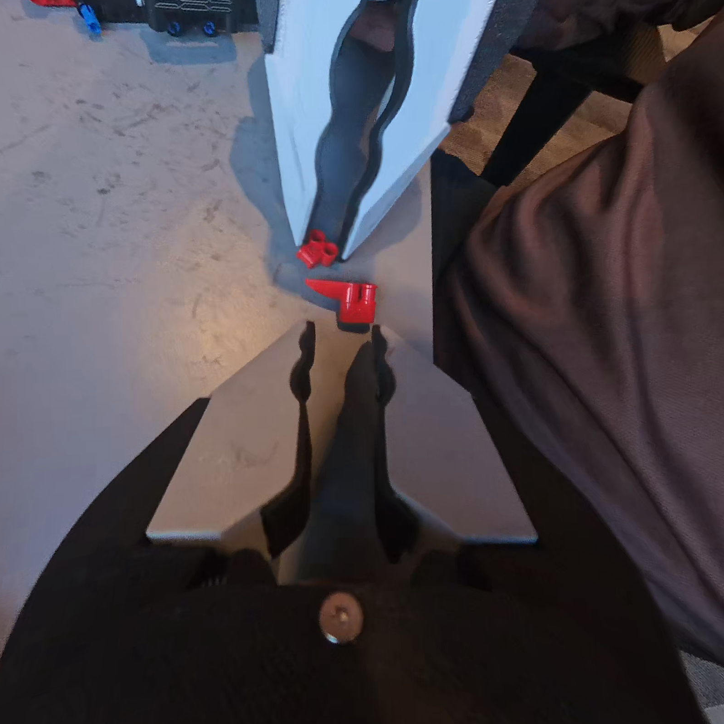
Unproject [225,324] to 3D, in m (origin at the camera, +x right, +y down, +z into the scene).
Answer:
(-0.054, -0.015, 0.142)

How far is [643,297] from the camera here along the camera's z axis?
0.595 feet

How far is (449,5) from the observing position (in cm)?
11.8

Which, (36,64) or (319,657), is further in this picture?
(36,64)

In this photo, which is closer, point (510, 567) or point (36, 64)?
point (510, 567)

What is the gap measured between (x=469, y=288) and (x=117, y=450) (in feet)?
0.725

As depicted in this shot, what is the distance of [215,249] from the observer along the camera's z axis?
14.8 centimetres

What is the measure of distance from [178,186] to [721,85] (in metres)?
0.259

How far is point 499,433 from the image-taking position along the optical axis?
0.086m

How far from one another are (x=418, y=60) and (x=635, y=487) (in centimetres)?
20.0

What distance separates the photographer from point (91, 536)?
0.201 ft

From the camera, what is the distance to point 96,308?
0.127 m

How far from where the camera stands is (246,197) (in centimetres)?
15.9

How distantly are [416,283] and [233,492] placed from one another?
0.453 feet

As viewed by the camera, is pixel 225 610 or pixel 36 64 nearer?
pixel 225 610

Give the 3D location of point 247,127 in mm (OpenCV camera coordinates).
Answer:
(-54, -109, 168)

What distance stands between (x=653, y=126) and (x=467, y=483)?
0.806 ft

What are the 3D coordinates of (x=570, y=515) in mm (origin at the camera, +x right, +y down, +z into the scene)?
(38, 28, 69)

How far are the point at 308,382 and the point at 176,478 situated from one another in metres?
0.053

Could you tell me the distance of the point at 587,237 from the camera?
20.6cm

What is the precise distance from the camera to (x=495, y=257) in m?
0.246
